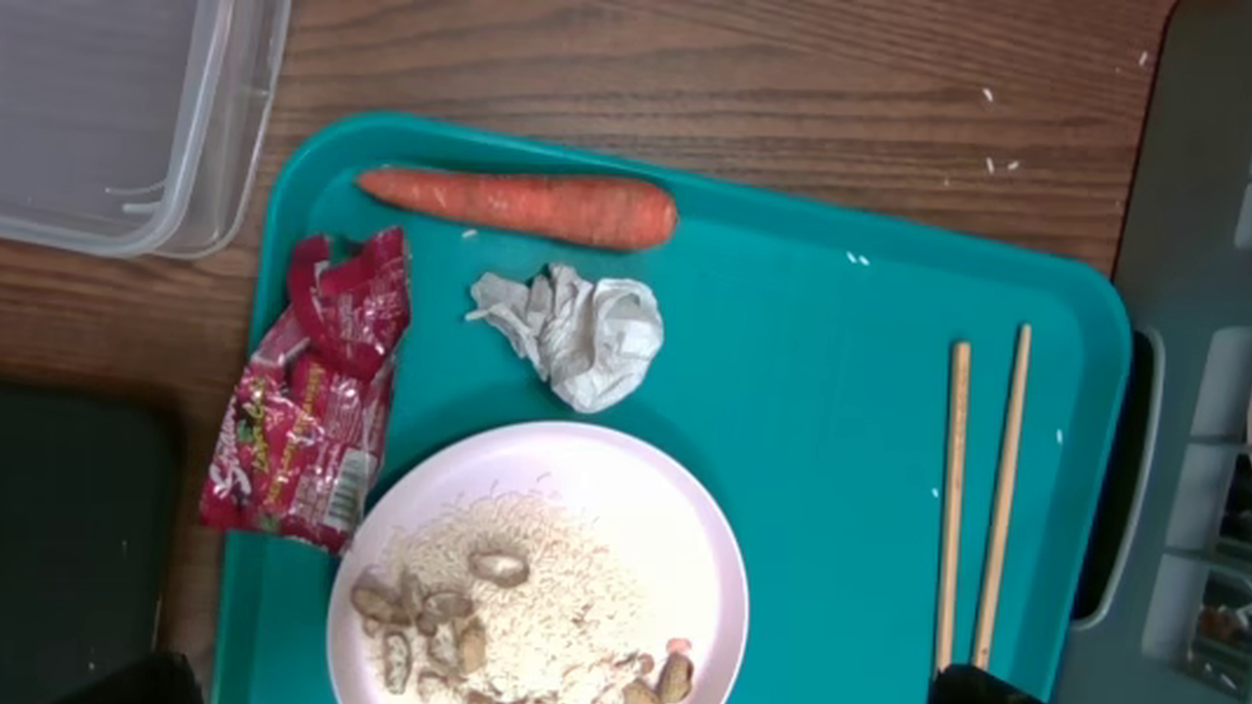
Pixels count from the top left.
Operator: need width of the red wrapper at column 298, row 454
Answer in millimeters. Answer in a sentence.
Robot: The red wrapper at column 298, row 454 is roughly 55 millimeters across.
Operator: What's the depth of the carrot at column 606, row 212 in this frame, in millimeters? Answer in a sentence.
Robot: The carrot at column 606, row 212 lies at roughly 306 millimeters from the camera.
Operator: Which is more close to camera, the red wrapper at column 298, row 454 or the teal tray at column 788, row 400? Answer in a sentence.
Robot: Between the red wrapper at column 298, row 454 and the teal tray at column 788, row 400, the one more in the foreground is the red wrapper.
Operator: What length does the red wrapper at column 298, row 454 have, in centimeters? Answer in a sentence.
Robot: The span of the red wrapper at column 298, row 454 along its longest direction is 11.7 centimeters.
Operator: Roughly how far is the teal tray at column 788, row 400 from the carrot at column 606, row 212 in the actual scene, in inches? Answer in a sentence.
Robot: The straight-line distance between the teal tray at column 788, row 400 and the carrot at column 606, row 212 is 5.1 inches.
